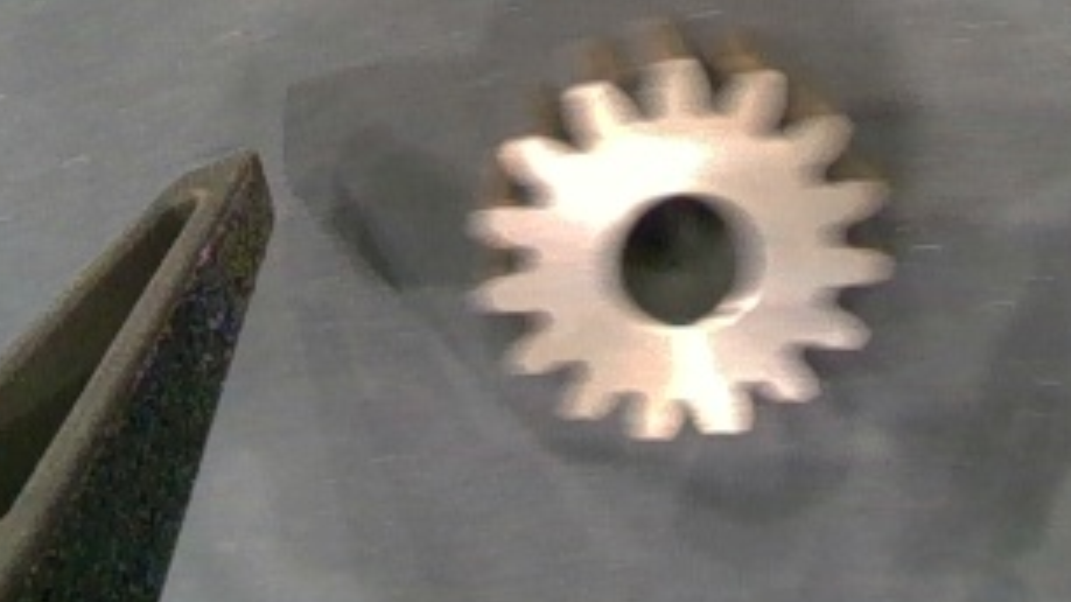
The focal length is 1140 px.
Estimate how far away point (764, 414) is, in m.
0.15
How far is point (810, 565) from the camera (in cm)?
16.4
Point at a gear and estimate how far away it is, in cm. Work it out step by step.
Position in the image: (680, 180)
Edges: (513, 253), (845, 235)
Size in pixels = sqrt((845 - 513)**2 + (253 - 235)**2) = 332 px
True size ~ 3.5 cm
Depth = focal length * true size / size in pixels = 1140 * 3.5 / 332 = 12.0 cm
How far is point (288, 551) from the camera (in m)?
0.16
